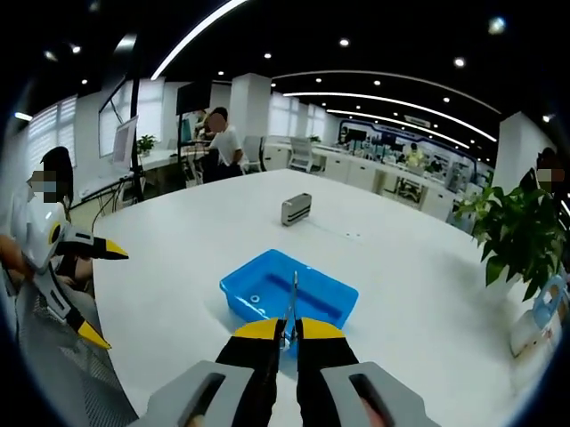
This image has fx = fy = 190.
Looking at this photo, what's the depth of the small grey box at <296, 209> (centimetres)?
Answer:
51 centimetres.
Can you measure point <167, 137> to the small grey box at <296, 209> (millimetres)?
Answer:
4180 millimetres.
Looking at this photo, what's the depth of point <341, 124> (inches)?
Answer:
201 inches.
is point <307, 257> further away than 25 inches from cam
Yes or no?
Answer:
No.
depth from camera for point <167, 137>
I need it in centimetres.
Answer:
317 centimetres.
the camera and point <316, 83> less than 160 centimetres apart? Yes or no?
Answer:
No.
